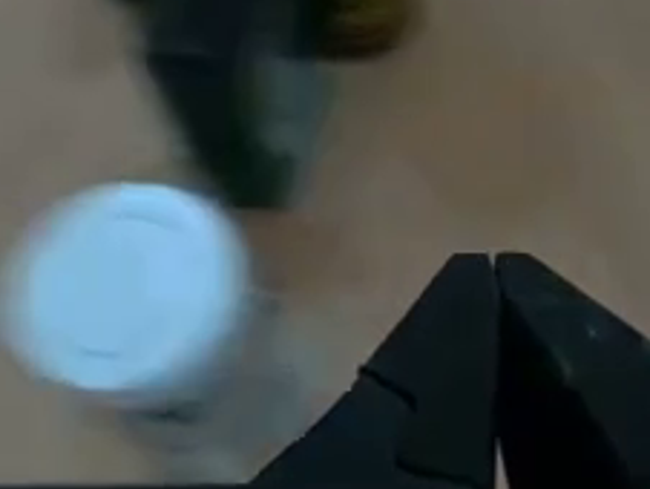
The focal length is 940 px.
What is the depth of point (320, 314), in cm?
29.4
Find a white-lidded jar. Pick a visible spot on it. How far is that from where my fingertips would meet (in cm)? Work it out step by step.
Where the fingertips would meet: pixel (497, 289), depth: about 10.9 cm
White-lidded jar: pixel (125, 294), depth: about 18.5 cm
Forward = object depth - fingertip depth = 18.5 - 10.9 = 7.6 cm
Right of the fingertips: about -6.6 cm
Down from the fingertips: about 1.4 cm
Distance = sqrt(forward^2 + right^2 + down^2) = sqrt(7.6^2 + (-6.6)^2 + 1.4^2) = 10.2 cm
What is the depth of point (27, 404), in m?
0.285
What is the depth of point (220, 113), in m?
0.267
